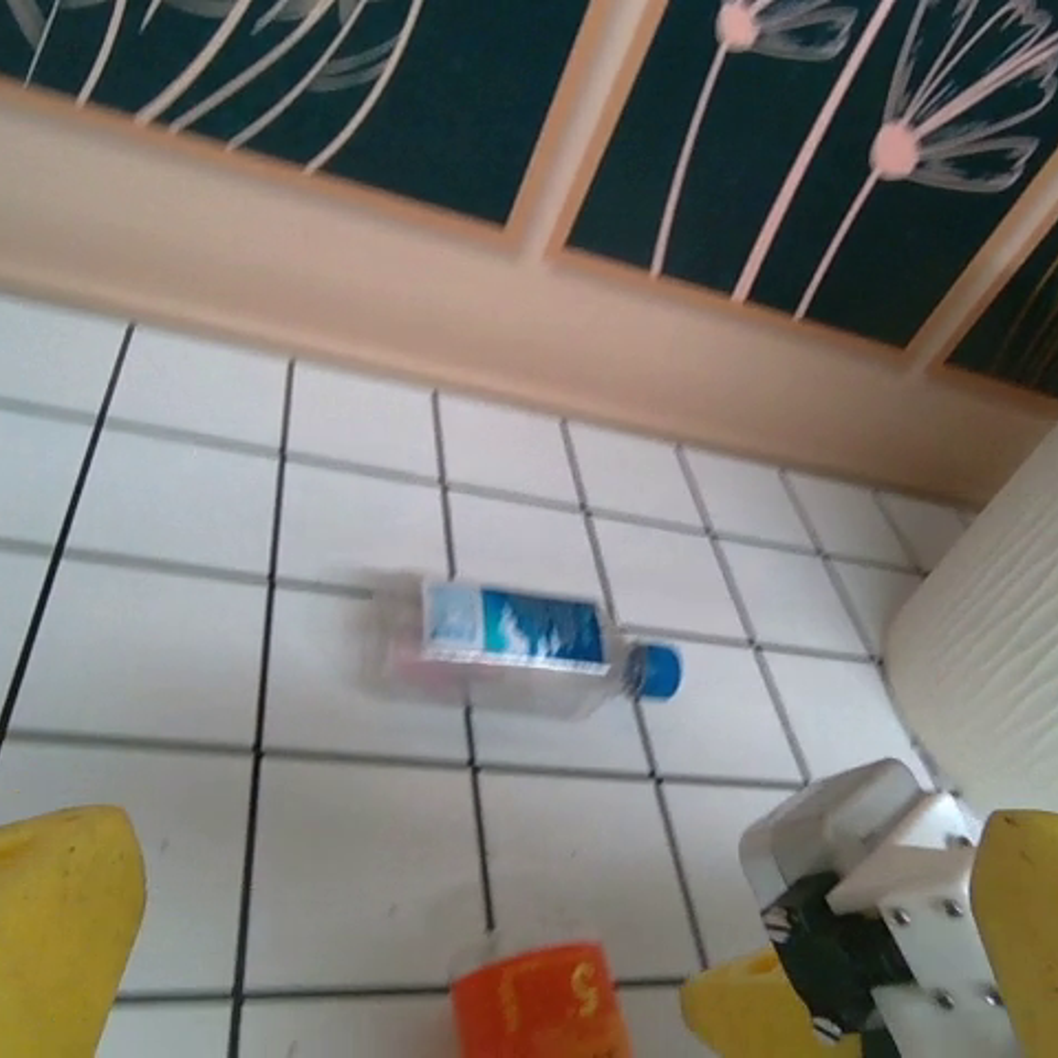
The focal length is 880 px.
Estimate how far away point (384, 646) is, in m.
0.41
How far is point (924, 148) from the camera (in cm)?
59.2
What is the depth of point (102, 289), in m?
0.56
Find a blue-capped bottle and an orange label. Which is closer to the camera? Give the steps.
Blue-capped bottle: at (492, 649), depth: about 40.4 cm
Orange label: at (536, 1003), depth: about 29.0 cm
Compare the depths: 29.0 < 40.4
Answer: orange label
